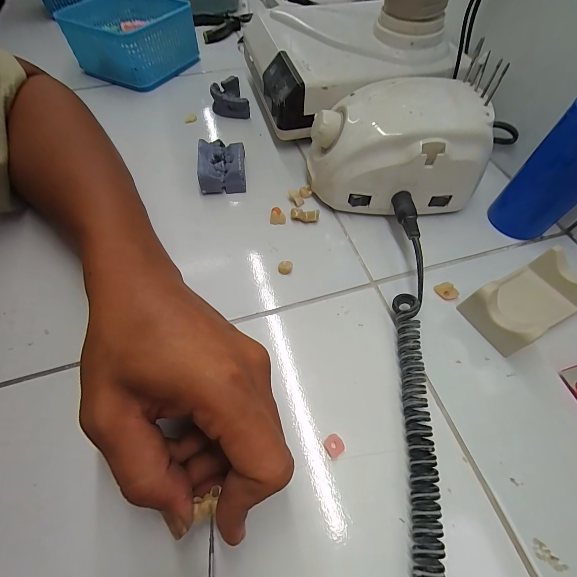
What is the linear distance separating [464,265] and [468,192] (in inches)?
2.52

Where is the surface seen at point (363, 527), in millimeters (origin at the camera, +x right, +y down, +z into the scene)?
(41, 130, 162)

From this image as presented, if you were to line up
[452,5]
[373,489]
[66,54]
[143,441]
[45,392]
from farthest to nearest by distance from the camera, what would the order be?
[66,54] > [452,5] > [45,392] > [373,489] > [143,441]

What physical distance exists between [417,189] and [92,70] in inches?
17.21

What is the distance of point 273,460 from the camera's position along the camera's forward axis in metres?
0.127

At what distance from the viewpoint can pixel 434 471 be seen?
165mm

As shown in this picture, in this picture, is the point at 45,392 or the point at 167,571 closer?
the point at 167,571

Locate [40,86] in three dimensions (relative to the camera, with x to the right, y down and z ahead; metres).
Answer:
(-0.191, -0.155, 0.224)

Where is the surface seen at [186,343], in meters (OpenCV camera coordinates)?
(-0.047, 0.026, 0.136)

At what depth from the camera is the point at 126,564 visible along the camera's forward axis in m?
0.151

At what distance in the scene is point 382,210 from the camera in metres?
0.268

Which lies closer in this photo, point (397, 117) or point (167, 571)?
point (167, 571)

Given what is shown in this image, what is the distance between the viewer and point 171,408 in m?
0.137

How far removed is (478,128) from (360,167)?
0.092 m

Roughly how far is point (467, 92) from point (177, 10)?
34.7 centimetres

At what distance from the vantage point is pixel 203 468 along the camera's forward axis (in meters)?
0.159

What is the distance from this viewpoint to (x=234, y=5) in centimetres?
43.1

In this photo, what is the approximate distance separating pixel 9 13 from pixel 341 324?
78.7 cm

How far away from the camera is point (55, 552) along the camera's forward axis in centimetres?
15.4

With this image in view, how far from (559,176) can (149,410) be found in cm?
31.8

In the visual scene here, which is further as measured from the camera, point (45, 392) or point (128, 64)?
point (128, 64)

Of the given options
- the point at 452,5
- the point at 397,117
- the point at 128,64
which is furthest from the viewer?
the point at 128,64

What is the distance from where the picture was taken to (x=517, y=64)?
1.014ft
